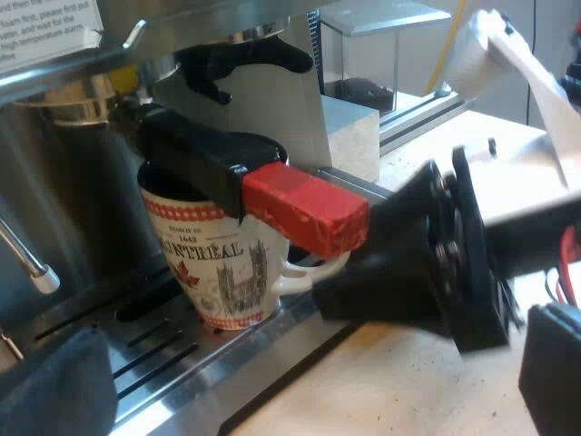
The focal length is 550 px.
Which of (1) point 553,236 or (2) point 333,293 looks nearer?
(1) point 553,236

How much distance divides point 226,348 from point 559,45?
0.97m

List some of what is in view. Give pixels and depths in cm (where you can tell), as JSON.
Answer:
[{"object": "beige tabletop", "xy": [409, 381], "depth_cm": 35.8}, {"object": "white mug", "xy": [212, 259], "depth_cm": 28.0}, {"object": "grey block", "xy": [352, 136], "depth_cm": 53.1}, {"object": "clear box", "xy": [381, 54]}, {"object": "thin steam wand", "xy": [26, 263], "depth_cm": 32.7}]

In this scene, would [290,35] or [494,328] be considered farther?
[290,35]

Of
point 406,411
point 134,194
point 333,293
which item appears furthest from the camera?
point 134,194

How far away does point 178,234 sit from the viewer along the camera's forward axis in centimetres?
27.4

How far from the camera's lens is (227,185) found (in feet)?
0.68

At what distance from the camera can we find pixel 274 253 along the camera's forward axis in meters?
0.29

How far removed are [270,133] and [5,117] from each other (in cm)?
19.9

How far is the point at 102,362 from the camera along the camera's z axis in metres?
0.12

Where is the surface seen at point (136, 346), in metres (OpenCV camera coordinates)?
(-0.094, 0.067, 0.322)

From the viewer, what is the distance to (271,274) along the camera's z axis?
0.30 metres

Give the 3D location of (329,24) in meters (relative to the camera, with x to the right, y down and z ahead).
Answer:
(0.038, -0.247, 0.659)

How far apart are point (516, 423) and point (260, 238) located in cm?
19.1

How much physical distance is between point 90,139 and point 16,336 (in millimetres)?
129

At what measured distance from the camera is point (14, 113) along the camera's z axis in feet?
0.98

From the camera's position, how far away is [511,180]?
241 millimetres

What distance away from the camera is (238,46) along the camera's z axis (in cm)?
34.0
